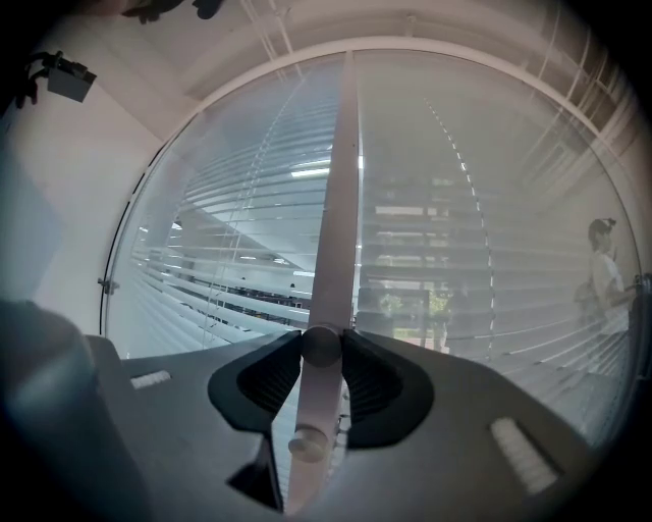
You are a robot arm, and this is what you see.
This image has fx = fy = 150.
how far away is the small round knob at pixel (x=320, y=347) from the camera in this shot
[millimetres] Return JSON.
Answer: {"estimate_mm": 102}
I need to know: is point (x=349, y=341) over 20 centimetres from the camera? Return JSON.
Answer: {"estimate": false}
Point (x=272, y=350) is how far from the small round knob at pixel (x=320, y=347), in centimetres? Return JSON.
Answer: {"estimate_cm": 4.3}
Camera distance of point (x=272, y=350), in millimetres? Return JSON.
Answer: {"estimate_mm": 71}
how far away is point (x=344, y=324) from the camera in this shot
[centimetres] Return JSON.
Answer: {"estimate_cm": 10.7}
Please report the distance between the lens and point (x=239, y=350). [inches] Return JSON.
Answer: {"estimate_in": 2.5}
